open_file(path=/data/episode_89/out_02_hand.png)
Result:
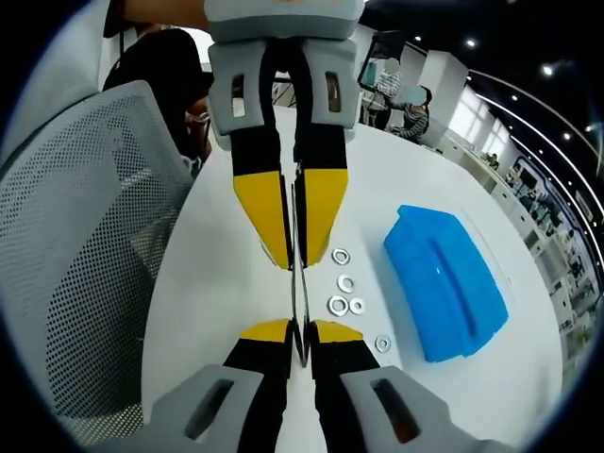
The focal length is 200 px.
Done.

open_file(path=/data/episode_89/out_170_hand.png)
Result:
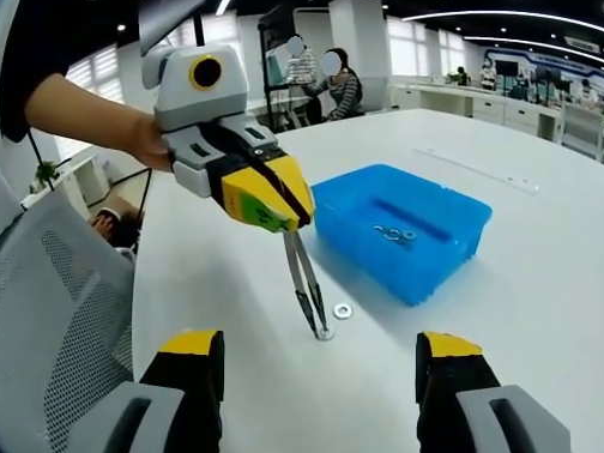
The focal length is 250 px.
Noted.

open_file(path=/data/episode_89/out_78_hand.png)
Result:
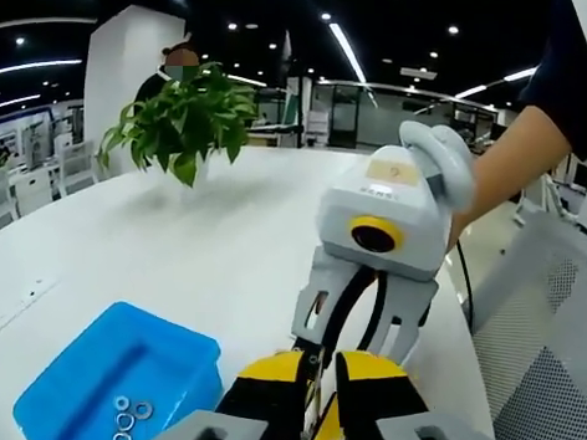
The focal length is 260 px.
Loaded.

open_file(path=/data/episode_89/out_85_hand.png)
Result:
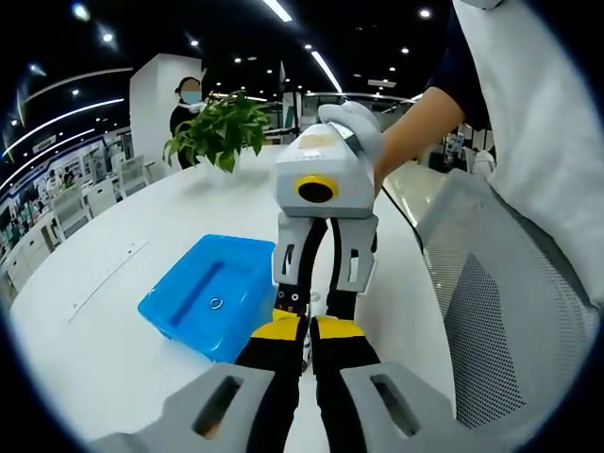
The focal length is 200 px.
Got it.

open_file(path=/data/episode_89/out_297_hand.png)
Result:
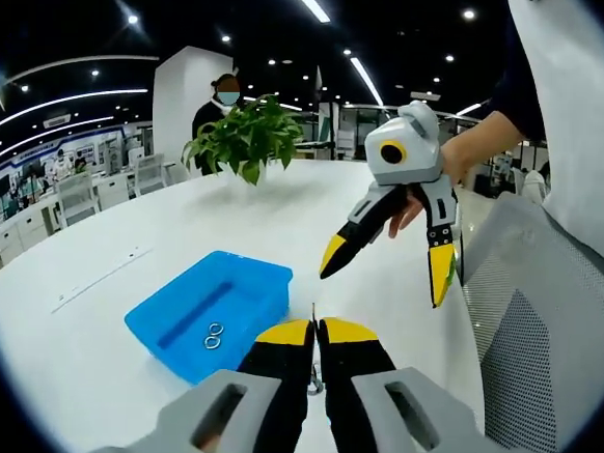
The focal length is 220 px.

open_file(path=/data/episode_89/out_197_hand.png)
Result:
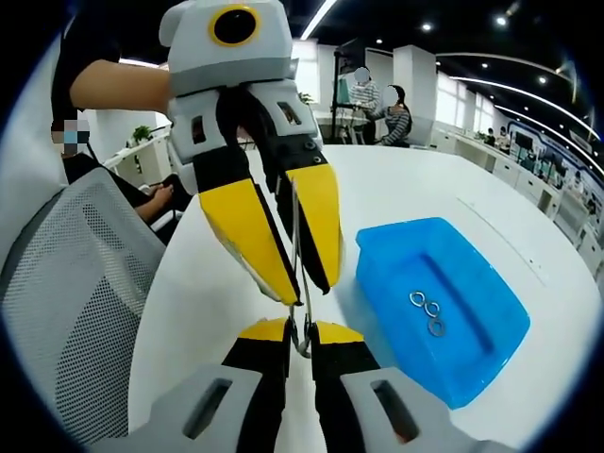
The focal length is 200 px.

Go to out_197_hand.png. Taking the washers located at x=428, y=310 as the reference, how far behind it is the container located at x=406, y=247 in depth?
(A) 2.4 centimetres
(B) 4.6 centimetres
B
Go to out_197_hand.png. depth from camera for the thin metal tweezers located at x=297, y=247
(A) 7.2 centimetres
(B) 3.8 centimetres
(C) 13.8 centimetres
A
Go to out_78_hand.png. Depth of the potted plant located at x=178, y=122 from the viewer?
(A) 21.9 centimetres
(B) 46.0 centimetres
B
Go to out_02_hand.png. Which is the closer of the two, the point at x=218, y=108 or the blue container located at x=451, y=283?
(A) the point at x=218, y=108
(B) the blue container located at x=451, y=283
A
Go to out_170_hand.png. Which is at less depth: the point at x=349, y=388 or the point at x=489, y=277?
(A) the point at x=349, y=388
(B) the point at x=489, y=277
A
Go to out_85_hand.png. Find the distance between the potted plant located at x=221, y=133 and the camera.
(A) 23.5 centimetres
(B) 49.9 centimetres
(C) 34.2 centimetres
B
